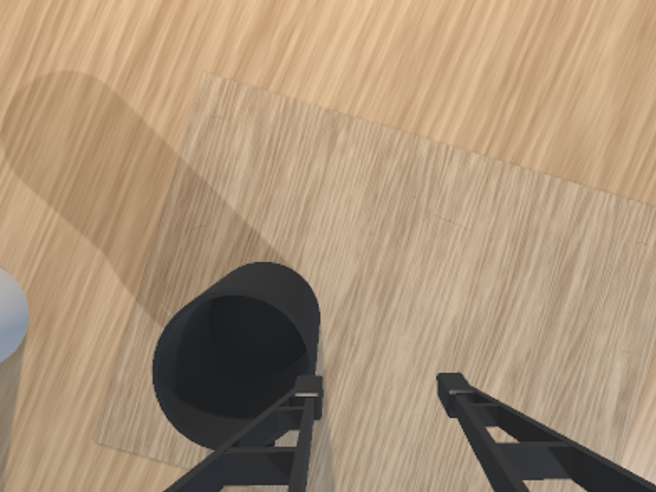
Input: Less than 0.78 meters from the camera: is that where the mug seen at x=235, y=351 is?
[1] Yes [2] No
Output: 1
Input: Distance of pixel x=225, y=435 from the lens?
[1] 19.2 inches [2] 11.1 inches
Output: 2
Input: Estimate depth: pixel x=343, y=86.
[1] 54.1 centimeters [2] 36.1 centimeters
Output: 2
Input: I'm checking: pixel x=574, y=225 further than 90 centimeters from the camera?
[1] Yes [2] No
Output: 2
